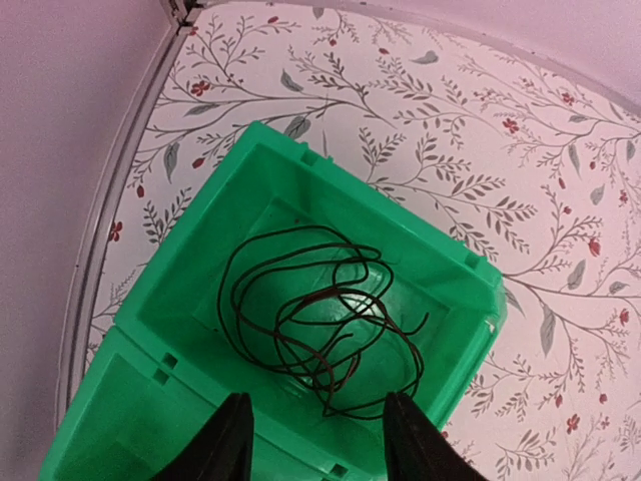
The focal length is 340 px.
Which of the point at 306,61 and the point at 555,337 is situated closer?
the point at 555,337

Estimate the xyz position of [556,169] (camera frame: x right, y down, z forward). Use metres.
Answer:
(0.204, -0.056, 0.239)

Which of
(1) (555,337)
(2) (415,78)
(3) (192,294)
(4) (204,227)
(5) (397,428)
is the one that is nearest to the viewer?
(5) (397,428)

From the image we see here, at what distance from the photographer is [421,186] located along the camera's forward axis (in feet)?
0.769

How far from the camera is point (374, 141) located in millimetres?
241

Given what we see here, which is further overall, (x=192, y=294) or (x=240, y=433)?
(x=192, y=294)

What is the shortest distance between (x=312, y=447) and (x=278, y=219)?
0.143 metres

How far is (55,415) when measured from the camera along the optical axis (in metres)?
0.237

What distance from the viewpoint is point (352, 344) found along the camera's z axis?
0.210m

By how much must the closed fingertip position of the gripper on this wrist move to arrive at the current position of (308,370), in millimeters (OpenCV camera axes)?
(-6, 32, 109)

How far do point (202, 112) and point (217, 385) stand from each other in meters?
0.202

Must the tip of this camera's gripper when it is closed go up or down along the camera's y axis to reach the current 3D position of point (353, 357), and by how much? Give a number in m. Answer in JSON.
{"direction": "down", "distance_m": 0.025}

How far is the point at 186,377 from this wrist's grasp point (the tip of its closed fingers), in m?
0.070

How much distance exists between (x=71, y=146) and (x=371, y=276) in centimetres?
26.5

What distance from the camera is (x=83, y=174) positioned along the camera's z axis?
258 millimetres

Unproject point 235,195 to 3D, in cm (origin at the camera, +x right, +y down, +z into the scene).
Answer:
(-4.1, -2.0, 16.9)

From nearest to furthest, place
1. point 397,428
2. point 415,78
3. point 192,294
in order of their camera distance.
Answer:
point 397,428 < point 192,294 < point 415,78

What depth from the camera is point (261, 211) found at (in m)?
0.224

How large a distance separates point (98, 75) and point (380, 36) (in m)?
0.254

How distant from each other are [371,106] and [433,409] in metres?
0.212

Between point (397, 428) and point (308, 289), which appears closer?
point (397, 428)

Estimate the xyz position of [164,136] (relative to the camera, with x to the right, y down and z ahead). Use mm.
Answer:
(-120, -78, 242)

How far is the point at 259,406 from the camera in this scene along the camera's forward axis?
138 millimetres

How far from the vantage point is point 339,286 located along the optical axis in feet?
0.701

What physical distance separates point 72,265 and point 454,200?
1.096 feet

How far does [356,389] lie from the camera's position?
0.672ft

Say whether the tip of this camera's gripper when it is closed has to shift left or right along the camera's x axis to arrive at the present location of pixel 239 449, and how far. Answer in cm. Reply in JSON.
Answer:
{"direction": "left", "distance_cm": 2.1}
